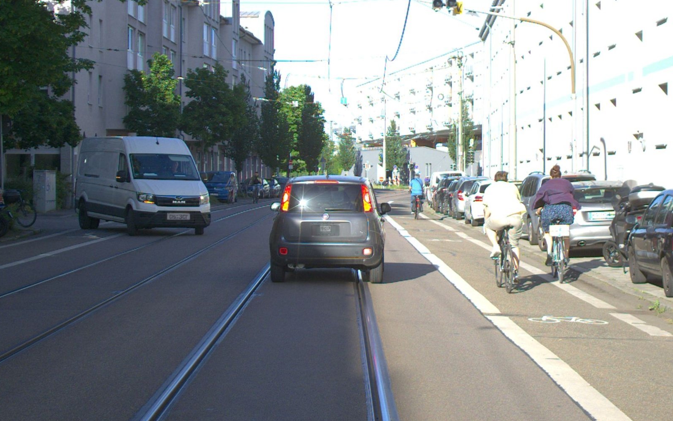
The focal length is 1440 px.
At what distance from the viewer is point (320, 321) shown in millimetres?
15098

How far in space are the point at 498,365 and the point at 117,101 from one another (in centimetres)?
6063

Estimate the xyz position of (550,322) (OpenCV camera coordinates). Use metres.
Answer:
(2.35, 1.22, 15.81)

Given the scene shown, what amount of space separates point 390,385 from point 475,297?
331 inches

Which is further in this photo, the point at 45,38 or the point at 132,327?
the point at 45,38

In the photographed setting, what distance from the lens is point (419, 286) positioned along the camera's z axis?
19923 mm

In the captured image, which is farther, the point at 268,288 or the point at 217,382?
the point at 268,288

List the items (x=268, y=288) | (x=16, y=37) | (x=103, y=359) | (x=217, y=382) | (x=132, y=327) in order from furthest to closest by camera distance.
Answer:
1. (x=16, y=37)
2. (x=268, y=288)
3. (x=132, y=327)
4. (x=103, y=359)
5. (x=217, y=382)

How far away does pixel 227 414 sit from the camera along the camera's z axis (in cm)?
908

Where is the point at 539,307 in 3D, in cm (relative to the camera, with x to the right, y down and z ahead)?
(249, 118, 1765)

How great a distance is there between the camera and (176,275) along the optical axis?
21513 millimetres

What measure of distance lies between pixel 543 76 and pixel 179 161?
86.6 ft

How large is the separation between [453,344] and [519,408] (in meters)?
3.70

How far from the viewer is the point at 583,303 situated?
1841 centimetres

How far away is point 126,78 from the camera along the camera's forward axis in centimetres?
7117

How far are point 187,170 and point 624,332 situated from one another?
24.1 m

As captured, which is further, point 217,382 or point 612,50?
point 612,50

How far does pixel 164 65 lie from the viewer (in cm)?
7068

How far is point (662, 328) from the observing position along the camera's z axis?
15.6 m

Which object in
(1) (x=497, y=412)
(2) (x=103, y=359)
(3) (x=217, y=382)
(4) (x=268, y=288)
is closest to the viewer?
(1) (x=497, y=412)

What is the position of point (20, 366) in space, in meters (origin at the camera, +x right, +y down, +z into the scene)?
(-2.51, 1.23, 11.44)

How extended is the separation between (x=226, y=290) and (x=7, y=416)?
9938 millimetres

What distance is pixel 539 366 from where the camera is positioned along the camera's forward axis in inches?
468
